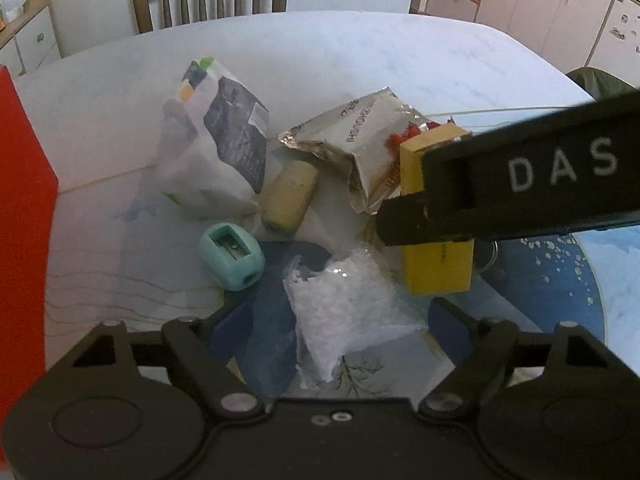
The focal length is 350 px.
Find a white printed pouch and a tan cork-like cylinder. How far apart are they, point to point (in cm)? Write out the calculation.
White printed pouch: pixel (215, 150), depth: about 16.4 cm
Tan cork-like cylinder: pixel (290, 195), depth: about 18.9 cm
Difference in the image plane: about 4.1 cm
Depth difference = 18.9 - 16.4 = 2.5 cm
Straight-line distance = sqrt(difference in the image plane^2 + depth difference^2) = sqrt(4.1^2 + 2.5^2) = 4.8 cm
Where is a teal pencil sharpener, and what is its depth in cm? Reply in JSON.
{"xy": [232, 258], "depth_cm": 15.8}
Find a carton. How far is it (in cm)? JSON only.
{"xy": [437, 272], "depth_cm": 15.8}
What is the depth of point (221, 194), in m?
0.172
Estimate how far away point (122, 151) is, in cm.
21.6
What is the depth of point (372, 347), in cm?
15.5
